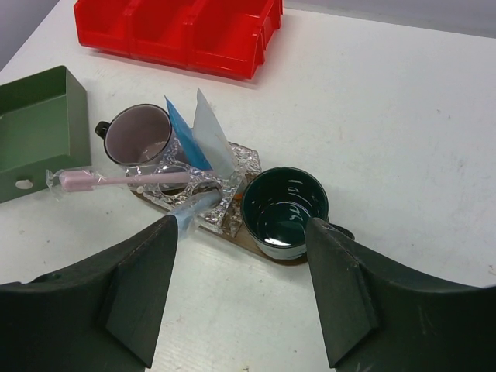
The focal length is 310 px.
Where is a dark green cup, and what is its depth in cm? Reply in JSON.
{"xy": [284, 197], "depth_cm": 37.1}
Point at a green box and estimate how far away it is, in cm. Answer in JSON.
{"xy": [43, 106], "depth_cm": 57.0}
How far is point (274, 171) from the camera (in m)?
0.325
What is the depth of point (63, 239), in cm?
45.5
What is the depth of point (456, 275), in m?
0.360
